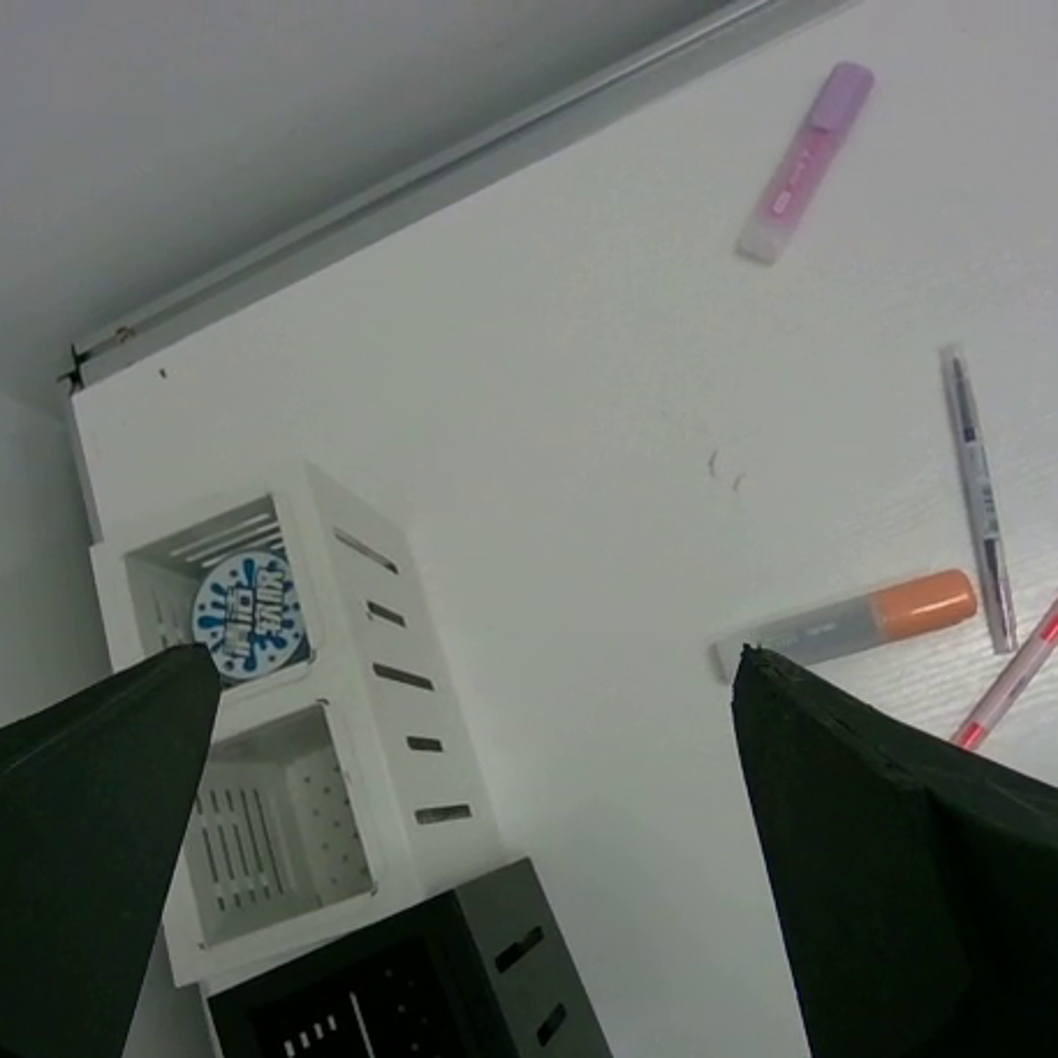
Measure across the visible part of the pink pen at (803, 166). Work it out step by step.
Actual span ≈ 12.1 cm
Endpoints: (754, 257), (860, 64)
Span in the image = √((860 − 754)² + (257 − 64)²) = 220 px
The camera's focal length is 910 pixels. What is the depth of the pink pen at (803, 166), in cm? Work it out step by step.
Depth = focal length × actual span / span in the image = 910 × 12.1 / 220 = 50.0 cm
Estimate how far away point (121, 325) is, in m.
0.615
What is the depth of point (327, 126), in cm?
54.9
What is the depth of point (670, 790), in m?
0.438
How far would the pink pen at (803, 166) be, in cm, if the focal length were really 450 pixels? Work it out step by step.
Depth = focal length × actual span / span in the image = 450 × 12.1 / 220 = 24.8 cm
